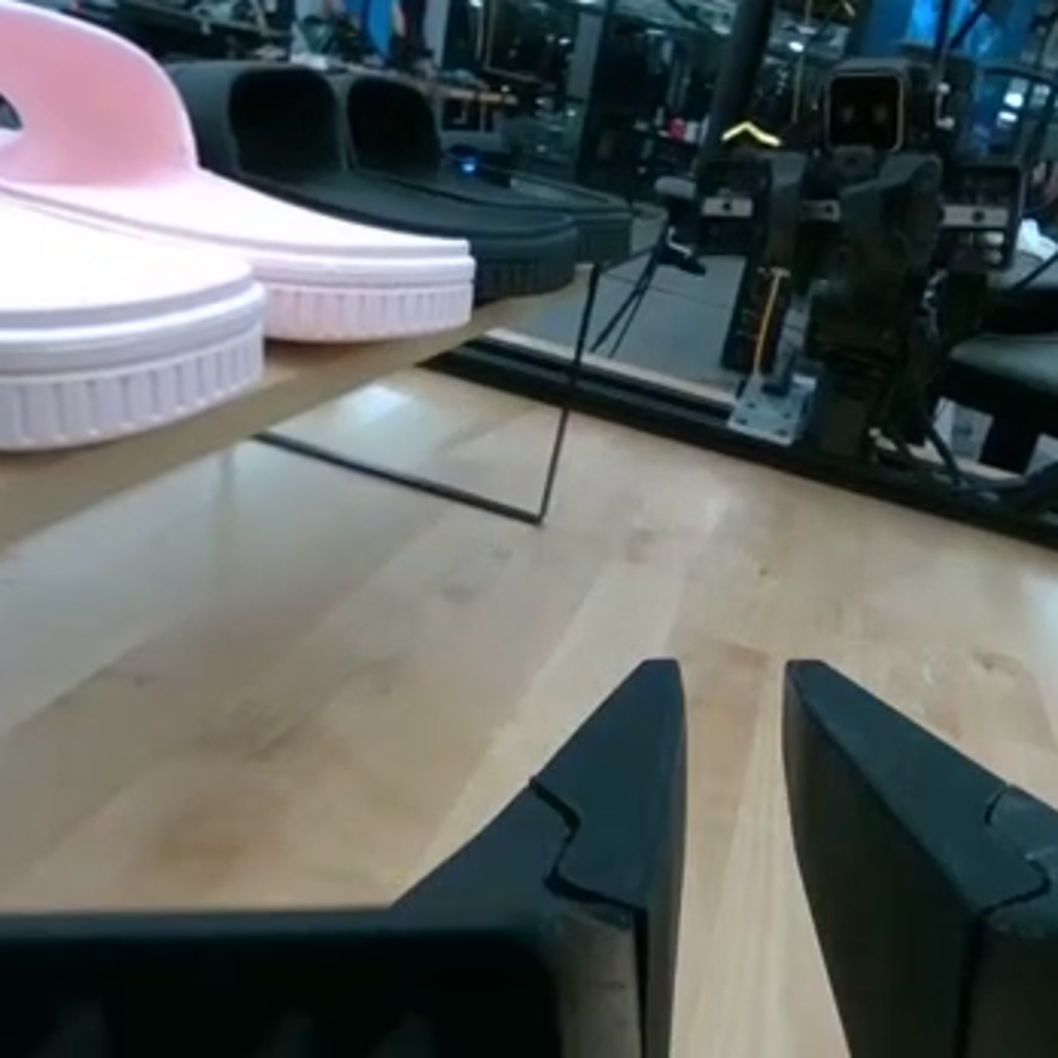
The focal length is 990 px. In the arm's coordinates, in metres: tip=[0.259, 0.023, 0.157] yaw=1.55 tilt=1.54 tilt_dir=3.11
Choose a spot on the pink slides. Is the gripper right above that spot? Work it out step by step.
Pink slides: pixel (25, 253)
Going straight down, the gripper lands: below the image
Offset right in the image ≈ -0.136 m
Offset up in the image ≈ 0.104 m
Image right, in the arm's axes = (cos(yaw), sin(yaw)) = (cos(1.55), sin(1.55)) = (0.021, 1.000)
Image up, in the arm's axes = (-sin(yaw), cos(yaw)) = (-1.000, 0.021)
Move = offset right × image right + offset up × image up = -0.136 × (0.021, 1.000) + 0.104 × (-1.000, 0.021) = (-0.107, -0.134) m
New position = tip + move = (0.259, 0.023) + (-0.107, -0.134) = (0.152, -0.111) m
Length of the move = √((-0.107)² + (-0.134)²) = 0.171 m
Lined up (within 0.02 m)? 0.171 ≥ 0.02, so no
